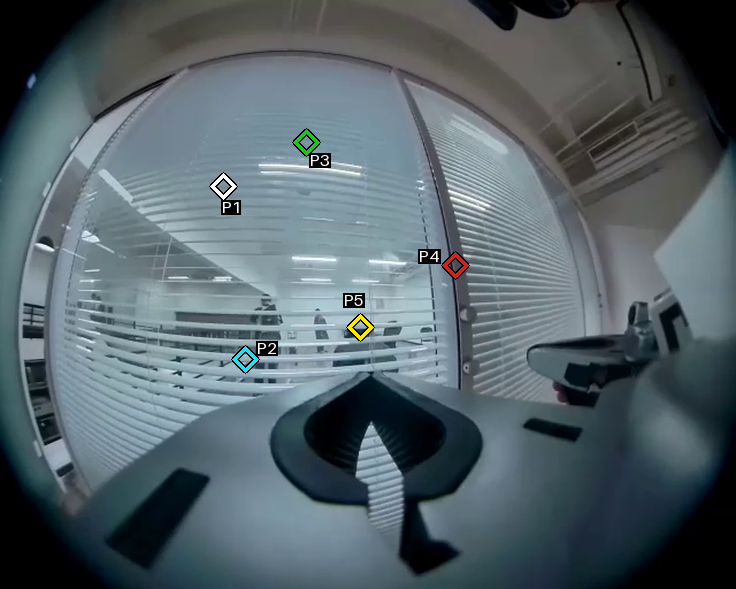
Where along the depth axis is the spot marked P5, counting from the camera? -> Roughly 0.266 m
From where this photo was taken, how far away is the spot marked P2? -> Roughly 0.207 m
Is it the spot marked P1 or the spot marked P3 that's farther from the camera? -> The spot marked P3
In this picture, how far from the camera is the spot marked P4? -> Roughly 0.311 m
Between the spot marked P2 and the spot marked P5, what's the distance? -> Roughly 0.177 m
